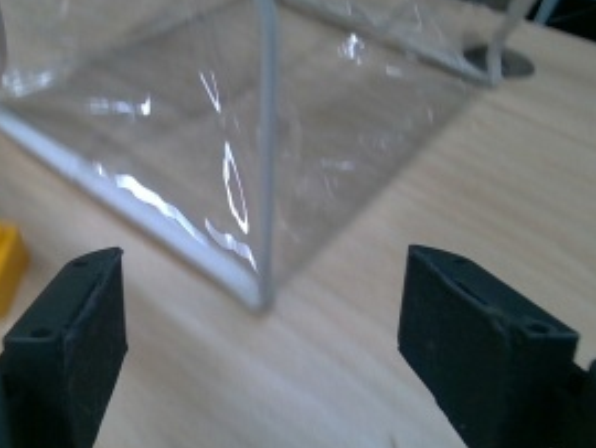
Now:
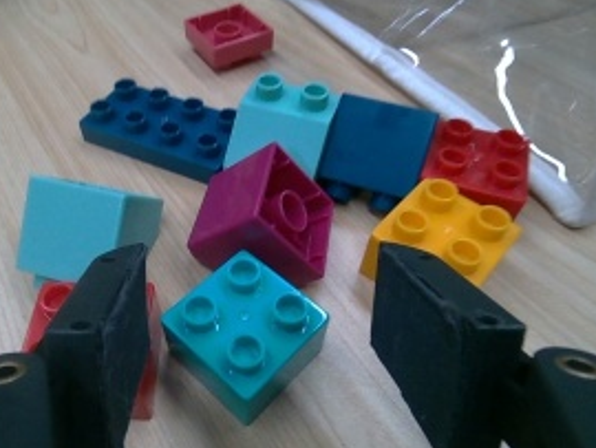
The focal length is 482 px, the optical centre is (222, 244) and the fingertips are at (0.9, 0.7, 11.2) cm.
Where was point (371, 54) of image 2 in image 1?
[69, 169]
